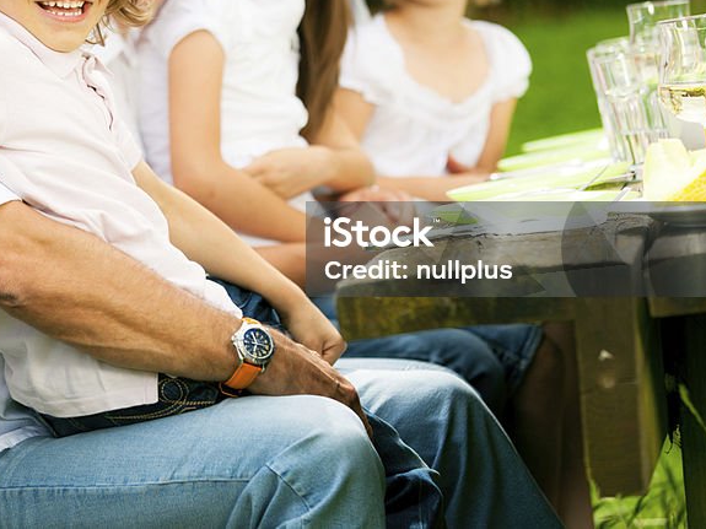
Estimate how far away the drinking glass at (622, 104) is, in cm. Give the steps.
Edge pixels: (602, 42), (641, 166)
Actual span ≈ 23.7 cm
Apparent span = √((641 - 602)² + (166 - 42)²) = 130 px
Focal length ≈ 3070 px
Distance = focal length × actual span / apparent span = 3070 × 23.7 / 130 = 559.7 cm
